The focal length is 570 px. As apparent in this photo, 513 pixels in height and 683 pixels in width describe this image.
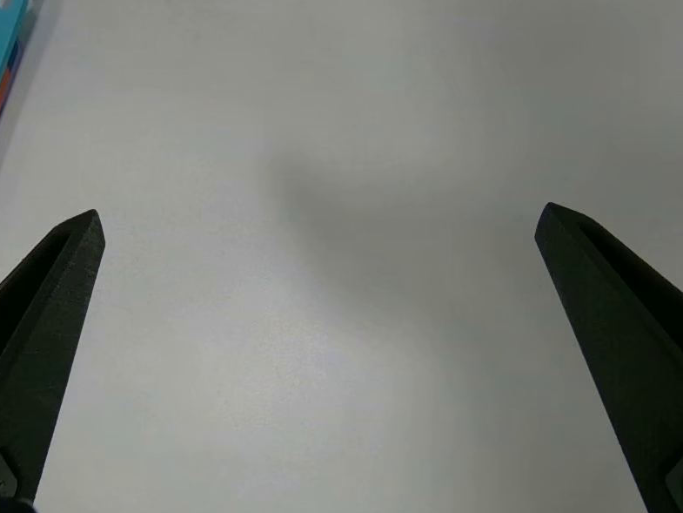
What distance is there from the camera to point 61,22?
0.24m

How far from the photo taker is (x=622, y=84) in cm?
22.5

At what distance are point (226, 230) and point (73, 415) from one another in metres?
0.11

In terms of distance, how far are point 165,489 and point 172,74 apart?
0.18m

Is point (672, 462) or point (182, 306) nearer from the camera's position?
point (672, 462)

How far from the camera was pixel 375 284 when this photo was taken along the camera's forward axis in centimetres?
23.0

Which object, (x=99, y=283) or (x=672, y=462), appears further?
(x=99, y=283)

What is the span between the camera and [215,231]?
23.4 cm

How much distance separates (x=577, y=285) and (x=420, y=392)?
128 millimetres

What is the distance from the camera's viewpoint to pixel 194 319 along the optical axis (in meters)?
0.23

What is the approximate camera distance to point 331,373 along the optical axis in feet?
0.76

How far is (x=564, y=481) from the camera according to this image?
226 millimetres

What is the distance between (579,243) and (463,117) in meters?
0.13

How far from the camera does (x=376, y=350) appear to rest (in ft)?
0.76

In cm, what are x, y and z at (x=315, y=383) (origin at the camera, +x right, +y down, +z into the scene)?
(-1.1, 5.2, 23.2)

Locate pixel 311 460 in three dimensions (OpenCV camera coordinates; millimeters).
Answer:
(-13, 83, 232)

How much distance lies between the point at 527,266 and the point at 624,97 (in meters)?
0.07

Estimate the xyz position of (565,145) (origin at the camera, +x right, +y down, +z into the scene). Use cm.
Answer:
(8.4, -4.2, 22.6)

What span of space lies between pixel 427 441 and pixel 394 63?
151mm

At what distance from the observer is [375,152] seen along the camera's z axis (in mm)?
230
